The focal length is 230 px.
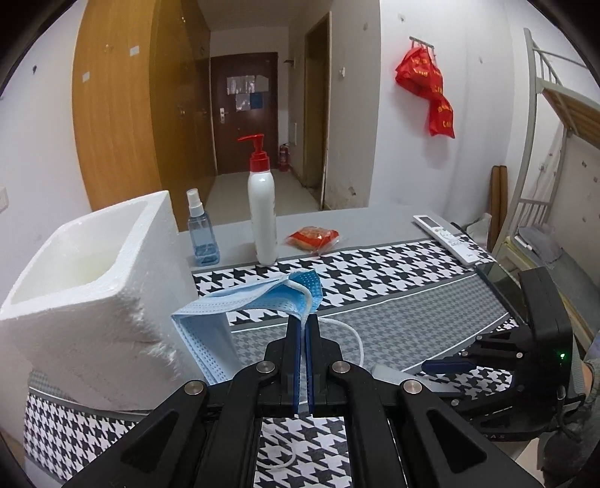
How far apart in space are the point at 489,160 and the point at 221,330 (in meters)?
2.323

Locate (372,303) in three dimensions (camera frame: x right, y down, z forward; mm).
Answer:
(97, 58, 303)

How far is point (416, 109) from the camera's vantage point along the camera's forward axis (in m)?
1.070

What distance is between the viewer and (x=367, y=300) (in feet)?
1.013

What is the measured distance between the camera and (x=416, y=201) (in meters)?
1.480

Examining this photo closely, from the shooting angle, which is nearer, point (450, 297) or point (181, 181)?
point (450, 297)

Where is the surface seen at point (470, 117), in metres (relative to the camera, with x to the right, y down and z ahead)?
(1.279, -1.085, 1.138)

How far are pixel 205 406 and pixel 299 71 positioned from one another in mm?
3227

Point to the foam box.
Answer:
(94, 278)

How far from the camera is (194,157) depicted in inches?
76.98

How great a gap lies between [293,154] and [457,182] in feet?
7.768

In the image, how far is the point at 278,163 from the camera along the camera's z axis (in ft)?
11.592

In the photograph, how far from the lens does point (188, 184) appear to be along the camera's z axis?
1.720 m

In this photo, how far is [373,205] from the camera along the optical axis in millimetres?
1431

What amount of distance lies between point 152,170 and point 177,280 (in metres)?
1.255

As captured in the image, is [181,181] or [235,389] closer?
[235,389]

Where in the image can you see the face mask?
(239, 305)

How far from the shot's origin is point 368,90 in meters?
1.086
